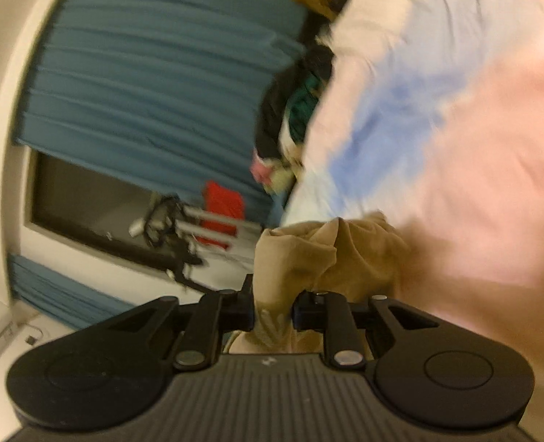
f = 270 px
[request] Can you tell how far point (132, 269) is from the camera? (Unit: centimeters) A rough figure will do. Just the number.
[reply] 173
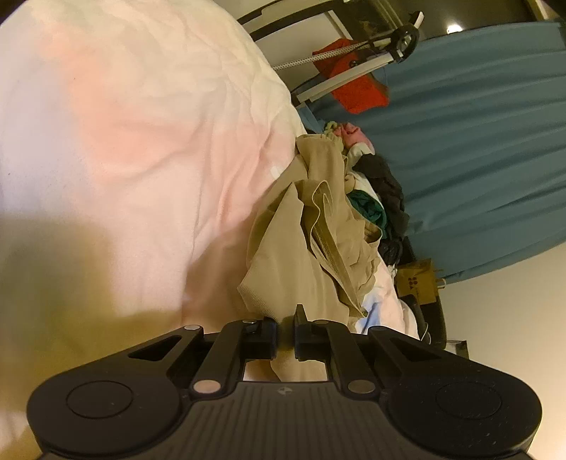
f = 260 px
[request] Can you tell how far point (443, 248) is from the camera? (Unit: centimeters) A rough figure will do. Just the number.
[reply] 169
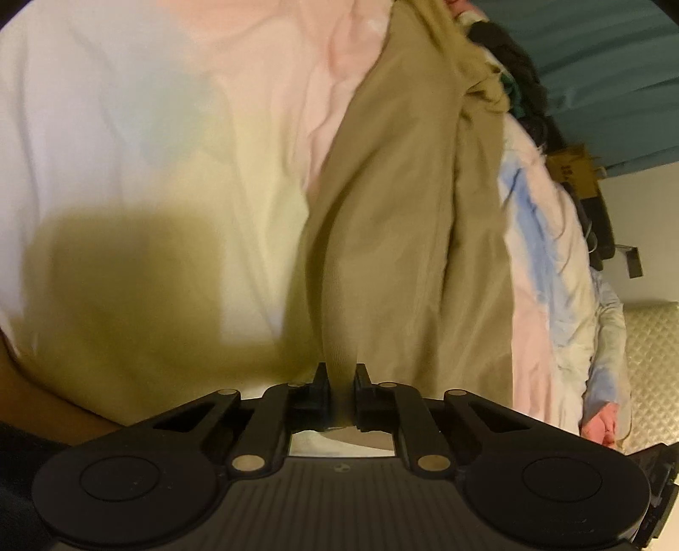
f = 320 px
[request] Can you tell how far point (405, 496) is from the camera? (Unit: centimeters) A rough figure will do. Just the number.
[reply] 5
